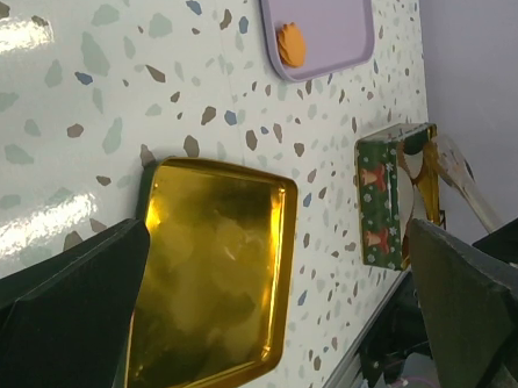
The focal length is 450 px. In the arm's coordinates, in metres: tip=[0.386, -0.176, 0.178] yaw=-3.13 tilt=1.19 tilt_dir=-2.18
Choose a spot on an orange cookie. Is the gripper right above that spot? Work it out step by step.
Orange cookie: pixel (292, 48)
Going straight down, the gripper lands at: (28, 198)
Gap right in the picture: about 0.221 m
Gap up in the picture: about 0.122 m
Picture right, in the arm's axes = (cos(yaw), sin(yaw)) = (cos(-3.13), sin(-3.13)) = (-1.000, -0.012)
Picture up, in the arm's axes = (-sin(yaw), cos(yaw)) = (0.012, -1.000)
Move = gap right * picture right + gap up * picture up = 0.221 * (-1.000, -0.012) + 0.122 * (0.012, -1.000) = (-0.220, -0.125) m
Target = tip + move = (0.386, -0.176) + (-0.220, -0.125) = (0.166, -0.301) m
Distance to move = sqrt((-0.220)^2 + (-0.125)^2) = 0.253 m
Lined up (within 0.02 m)? 0.253 >= 0.02, so no
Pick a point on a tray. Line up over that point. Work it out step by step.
Tray: pixel (209, 315)
Going straight down, the gripper lands at: (28, 198)
Gap right in the picture: about 0.140 m
Gap up in the picture: about -0.104 m
Picture right, in the arm's axes = (cos(yaw), sin(yaw)) = (cos(-3.13), sin(-3.13)) = (-1.000, -0.012)
Picture up, in the arm's axes = (-sin(yaw), cos(yaw)) = (0.012, -1.000)
Move = gap right * picture right + gap up * picture up = 0.140 * (-1.000, -0.012) + (-0.104) * (0.012, -1.000) = (-0.141, 0.102) m
Target = tip + move = (0.386, -0.176) + (-0.141, 0.102) = (0.245, -0.074) m
Distance to move = sqrt((-0.141)^2 + 0.102^2) = 0.174 m
Already lined up (within 0.02 m)? 0.174 >= 0.02, so no
